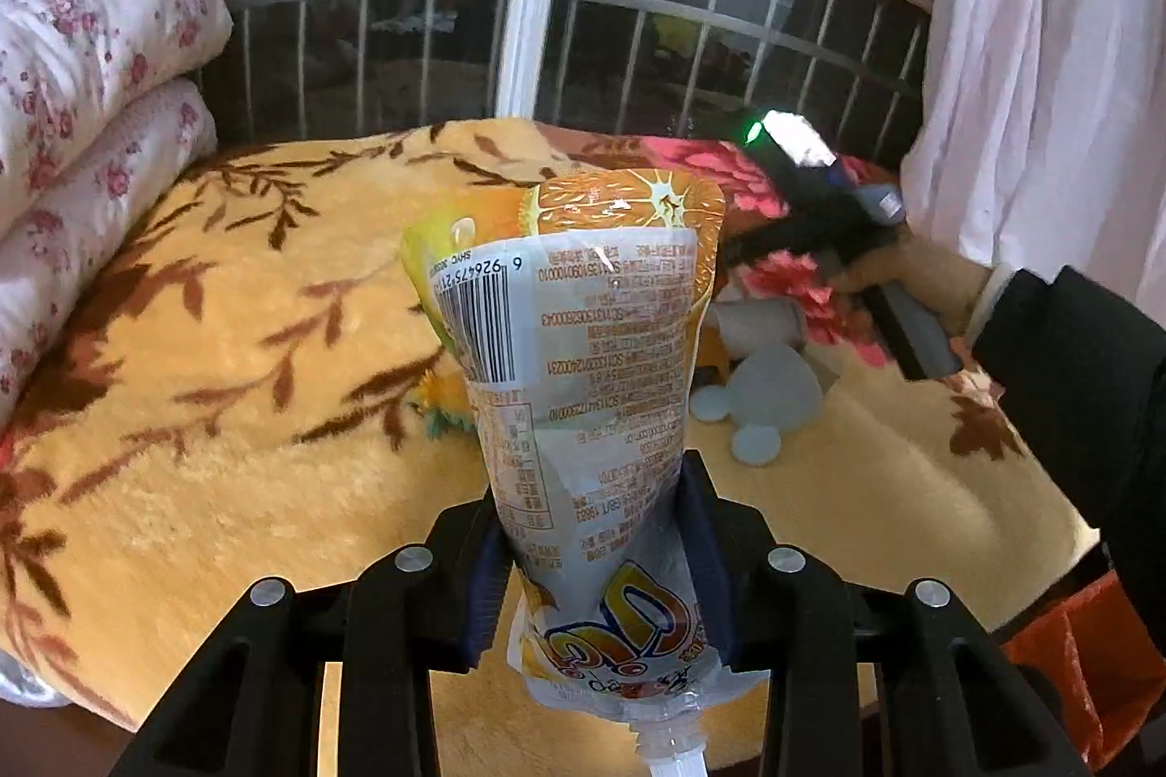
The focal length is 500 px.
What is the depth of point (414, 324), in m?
0.336
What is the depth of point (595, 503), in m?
0.091
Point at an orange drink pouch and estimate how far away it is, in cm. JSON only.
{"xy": [569, 291], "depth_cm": 8.3}
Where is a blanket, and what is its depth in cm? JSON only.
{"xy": [218, 426], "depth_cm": 23.1}
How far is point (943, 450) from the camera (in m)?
0.315
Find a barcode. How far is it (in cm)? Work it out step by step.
Location: (475, 309)
Endpoints: (472, 278), (480, 382)
Size in the image = √((480 - 472)² + (382 - 278)²) = 104 px
Physical size ≈ 1.9 cm
Distance = focal length × physical size / size in the image = 500 × 1.9 / 104 = 9.1 cm
